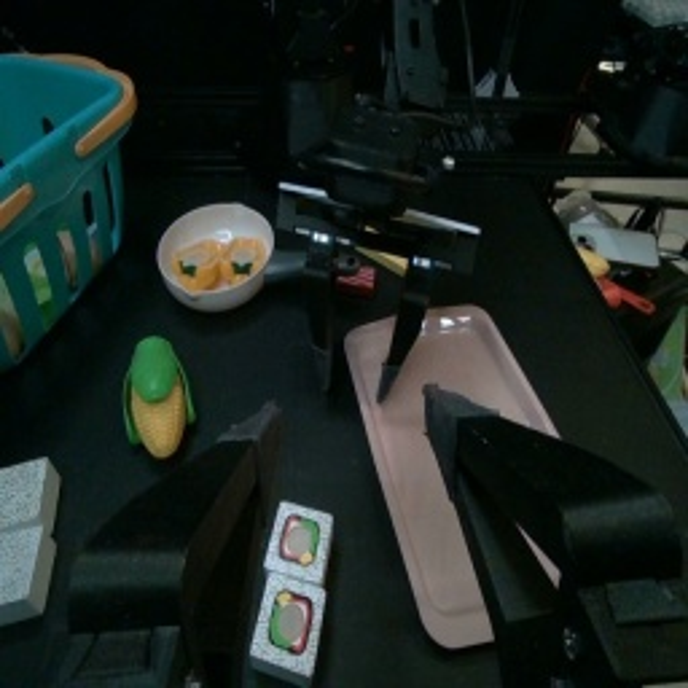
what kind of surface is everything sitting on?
a black tabletop
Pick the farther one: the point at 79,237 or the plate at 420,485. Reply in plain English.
Of the pair the point at 79,237 and the plate at 420,485, the one farther out is the point at 79,237.
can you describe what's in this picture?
robot grippers reach over a black table with a pink tray, a toy corn cob, a small white pan holding orange pieces, some speckled grey-white blocks and a teal basket with orange handles.
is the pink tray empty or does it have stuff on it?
it's empty
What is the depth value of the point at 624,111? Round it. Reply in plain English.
The distance from the camera to the point at 624,111 is 59 centimetres.
